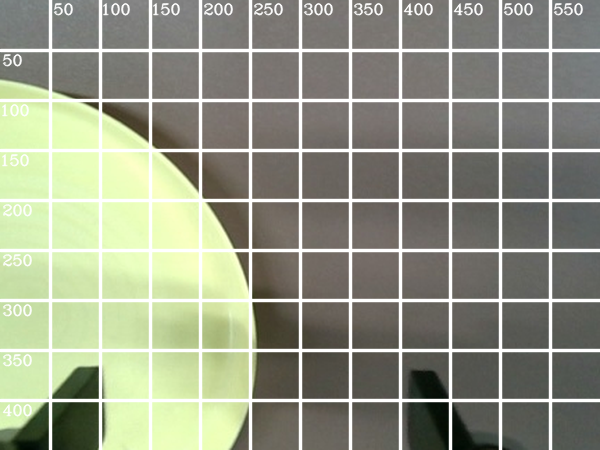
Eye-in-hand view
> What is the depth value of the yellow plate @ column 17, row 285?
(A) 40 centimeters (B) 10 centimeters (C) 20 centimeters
C
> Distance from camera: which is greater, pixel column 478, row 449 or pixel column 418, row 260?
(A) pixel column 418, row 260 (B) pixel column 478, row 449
A
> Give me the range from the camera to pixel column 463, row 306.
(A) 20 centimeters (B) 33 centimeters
A
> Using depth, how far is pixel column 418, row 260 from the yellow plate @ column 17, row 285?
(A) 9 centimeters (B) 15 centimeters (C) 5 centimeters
B
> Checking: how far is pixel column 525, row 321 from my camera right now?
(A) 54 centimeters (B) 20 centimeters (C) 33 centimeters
B
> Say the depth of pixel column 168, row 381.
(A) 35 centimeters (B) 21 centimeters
B
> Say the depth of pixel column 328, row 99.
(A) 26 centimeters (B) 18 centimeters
B
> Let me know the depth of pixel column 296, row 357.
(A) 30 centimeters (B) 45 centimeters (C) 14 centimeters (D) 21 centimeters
D
